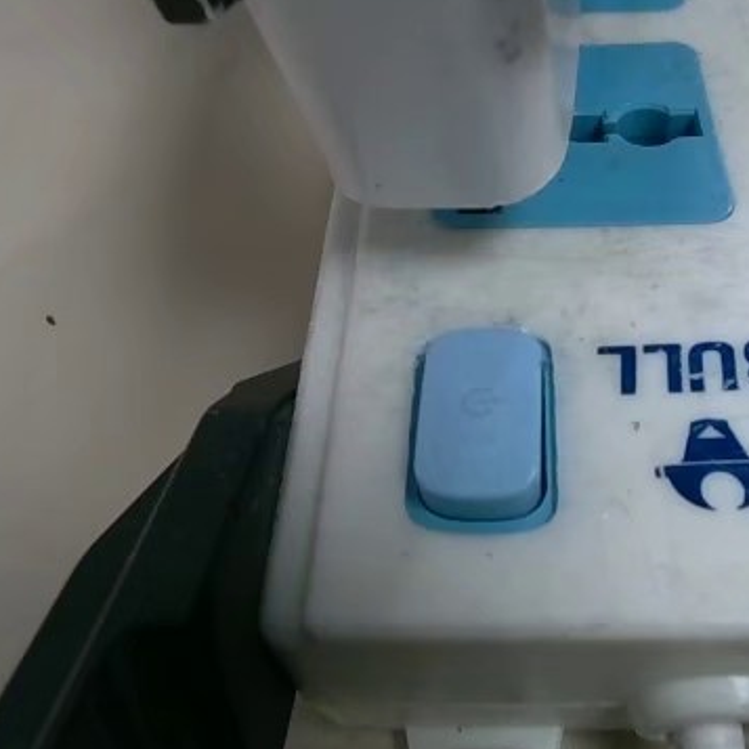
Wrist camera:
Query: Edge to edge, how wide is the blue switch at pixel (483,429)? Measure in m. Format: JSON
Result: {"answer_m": 0.013}
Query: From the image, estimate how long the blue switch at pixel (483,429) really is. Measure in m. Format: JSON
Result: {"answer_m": 0.019}
